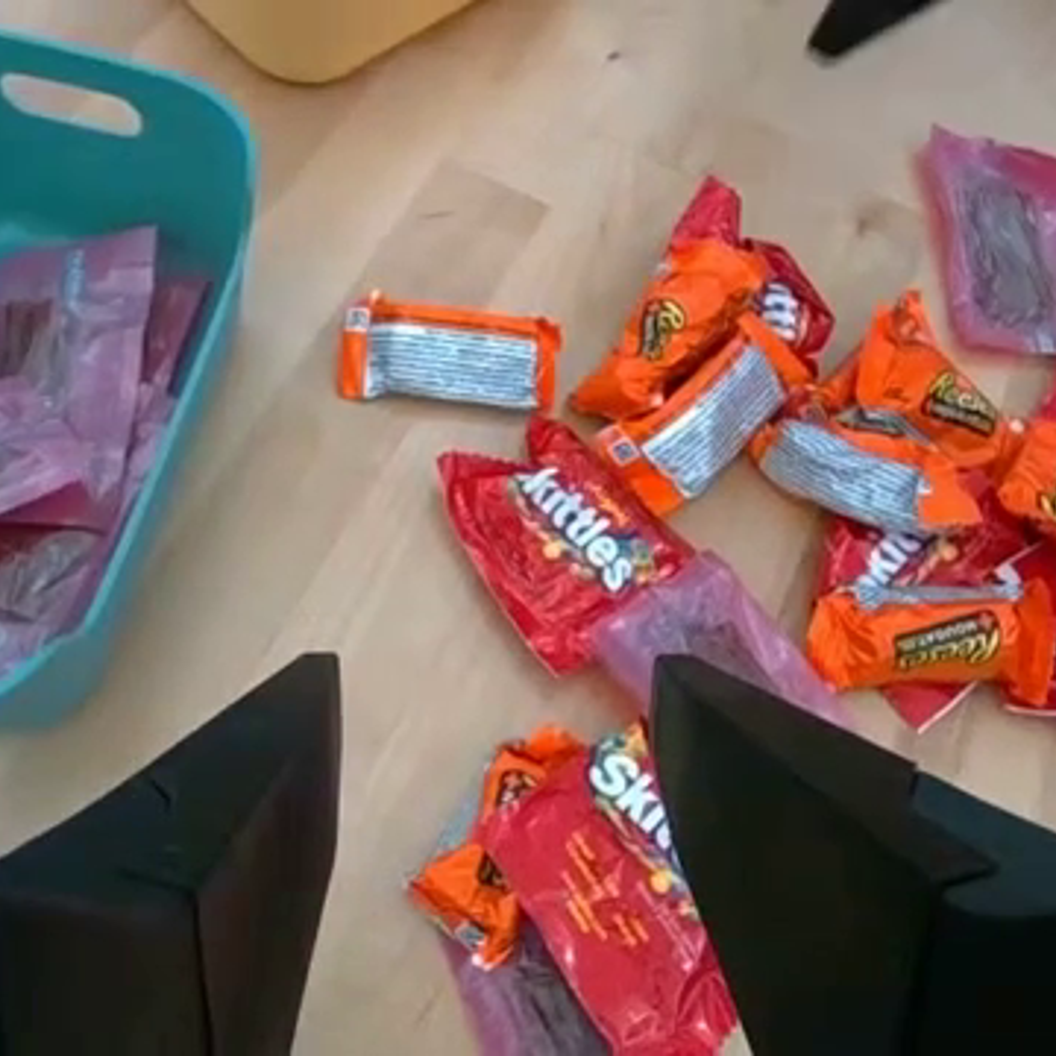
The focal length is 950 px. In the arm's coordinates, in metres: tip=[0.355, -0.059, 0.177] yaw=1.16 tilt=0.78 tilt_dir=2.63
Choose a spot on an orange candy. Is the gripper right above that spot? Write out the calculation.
Orange candy: pixel (963, 635)
Going straight down, the gripper lands at: (398, 864)
Offset right in the image ≈ 0.170 m
Offset up in the image ≈ 0.064 m
Image right, in the arm's axes = (cos(yaw), sin(yaw)) = (cos(1.16), sin(1.16)) = (0.399, 0.917)
Image up, in the arm's axes = (-sin(yaw), cos(yaw)) = (-0.917, 0.399)
Move = offset right · image right + offset up · image up = 0.170 · (0.399, 0.917) + 0.064 · (-0.917, 0.399) = (0.009, 0.181) m
Target = tip + move = (0.355, -0.059) + (0.009, 0.181) = (0.364, 0.122) m
Distance to move = √(0.009² + 0.181²) = 0.181 m
Lined up (within 0.02 m)? 0.181 ≥ 0.02, so no
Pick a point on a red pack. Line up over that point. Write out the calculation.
Red pack: pixel (567, 544)
Going straight down, the gripper lands at: (398, 864)
Offset right in the image ≈ 0.053 m
Offset up in the image ≈ 0.097 m
Image right, in the arm's axes = (cos(yaw), sin(yaw)) = (cos(1.16), sin(1.16)) = (0.399, 0.917)
Image up, in the arm's axes = (-sin(yaw), cos(yaw)) = (-0.917, 0.399)
Move = offset right · image right + offset up · image up = 0.053 · (0.399, 0.917) + 0.097 · (-0.917, 0.399) = (-0.068, 0.087) m
Target = tip + move = (0.355, -0.059) + (-0.068, 0.087) = (0.287, 0.028) m
Distance to move = √((-0.068)² + 0.087²) = 0.110 m
Already lined up (within 0.02 m)? 0.110 ≥ 0.02, so no
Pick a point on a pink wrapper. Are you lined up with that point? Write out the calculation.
Pink wrapper: pixel (1010, 203)
Going straight down, the gripper lands at: (398, 864)
Offset right in the image ≈ 0.252 m
Offset up in the image ≈ 0.260 m
Image right, in the arm's axes = (cos(yaw), sin(yaw)) = (cos(1.16), sin(1.16)) = (0.399, 0.917)
Image up, in the arm's axes = (-sin(yaw), cos(yaw)) = (-0.917, 0.399)
Move = offset right · image right + offset up · image up = 0.252 · (0.399, 0.917) + 0.260 · (-0.917, 0.399) = (-0.138, 0.335) m
Target = tip + move = (0.355, -0.059) + (-0.138, 0.335) = (0.217, 0.276) m
Distance to move = √((-0.138)² + 0.335²) = 0.362 m
Lined up (within 0.02 m)? 0.362 ≥ 0.02, so no
